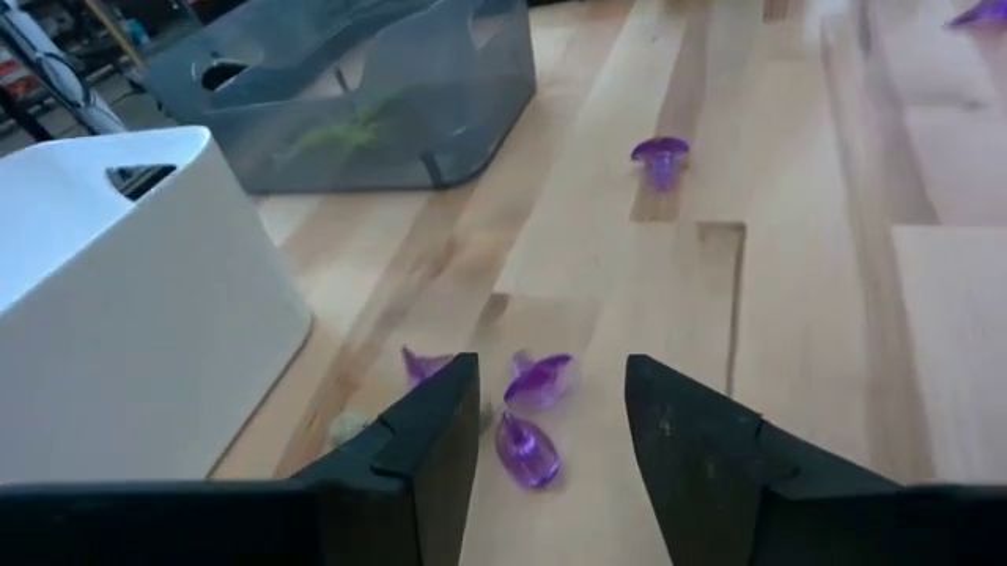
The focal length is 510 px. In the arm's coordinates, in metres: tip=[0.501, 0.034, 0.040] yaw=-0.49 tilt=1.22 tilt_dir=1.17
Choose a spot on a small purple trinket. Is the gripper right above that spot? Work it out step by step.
Small purple trinket: pixel (526, 448)
Spot straight below the gripper: (583, 474)
Error right in the picture ≈ -0.015 m
Error up in the picture ≈ 0.008 m
Picture right, in the arm's axes = (cos(yaw), sin(yaw)) = (cos(-0.49), sin(-0.49)) = (0.882, -0.471)
Picture up, in the arm's axes = (-sin(yaw), cos(yaw)) = (0.471, 0.882)
Move = error right × picture right + error up × picture up = -0.015 × (0.882, -0.471) + 0.008 × (0.471, 0.882) = (-0.009, 0.014) m
Target = tip + move = (0.501, 0.034) + (-0.009, 0.014) = (0.492, 0.048) m
Distance to move = √((-0.009)² + 0.014²) = 0.017 m
Lined up (within 0.02 m)? 0.017 < 0.02, so yes
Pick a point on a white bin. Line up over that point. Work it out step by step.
White bin: pixel (154, 316)
Spot straight below the gripper: (583, 474)
Error right in the picture ≈ -0.113 m
Error up in the picture ≈ 0.034 m
Picture right, in the arm's axes = (cos(yaw), sin(yaw)) = (cos(-0.49), sin(-0.49)) = (0.882, -0.471)
Picture up, in the arm's axes = (-sin(yaw), cos(yaw)) = (0.471, 0.882)
Move = error right × picture right + error up × picture up = -0.113 × (0.882, -0.471) + 0.034 × (0.471, 0.882) = (-0.084, 0.083) m
Target = tip + move = (0.501, 0.034) + (-0.084, 0.083) = (0.417, 0.117) m
Distance to move = √((-0.084)² + 0.083²) = 0.118 m
Lined up to begin with (within 0.02 m)? 0.118 ≥ 0.02, so no
